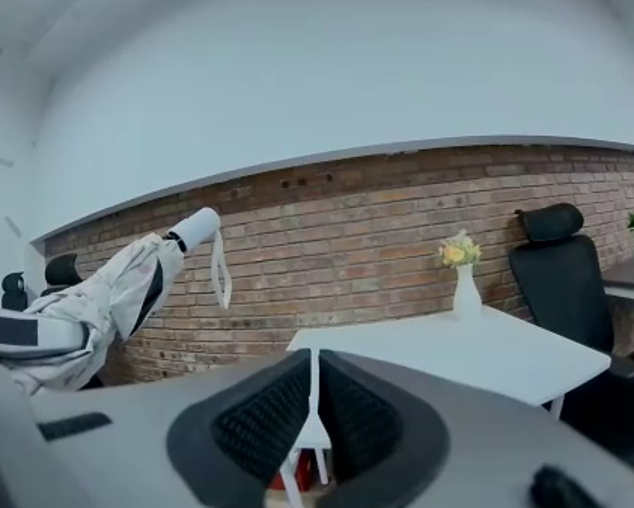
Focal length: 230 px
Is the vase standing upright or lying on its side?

The vase is standing upright.

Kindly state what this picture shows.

The picture shows a gripper's view of a room with a brick wall, a white table bearing a vase of flowers, a black chair and a pale umbrella with a strap on its handle.

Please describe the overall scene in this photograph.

The scene is an indoor space resembling an office, with a brick lower wall and a plain pale wall above it. A white table holds a white vase of yellow flowers, and a black chair with a headrest stands to its right. On the left is a pale, loosely gathered umbrella with a white handle and wrist strap, while dark gripper fingers occupy the foreground.

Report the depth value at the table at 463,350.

About 548 mm

